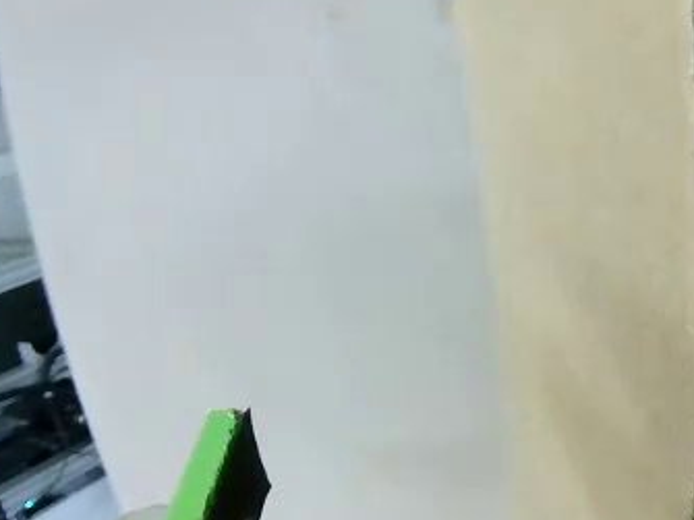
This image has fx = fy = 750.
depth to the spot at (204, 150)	40.9 cm.
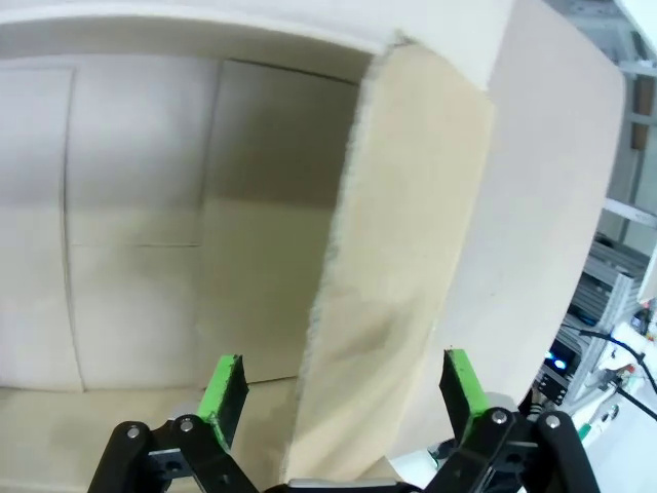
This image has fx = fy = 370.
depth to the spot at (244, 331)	27.8 cm.
